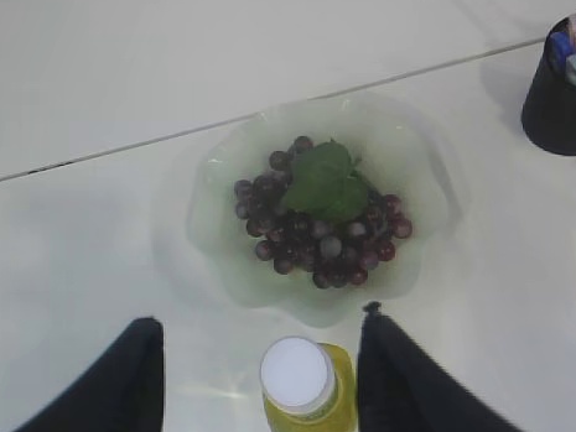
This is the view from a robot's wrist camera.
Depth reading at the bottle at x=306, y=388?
333 mm.
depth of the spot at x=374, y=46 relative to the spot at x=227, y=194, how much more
93 mm.
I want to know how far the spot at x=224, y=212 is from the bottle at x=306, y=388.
269 mm.
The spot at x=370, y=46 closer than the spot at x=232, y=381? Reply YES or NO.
NO.
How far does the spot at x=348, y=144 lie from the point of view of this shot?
574 mm.
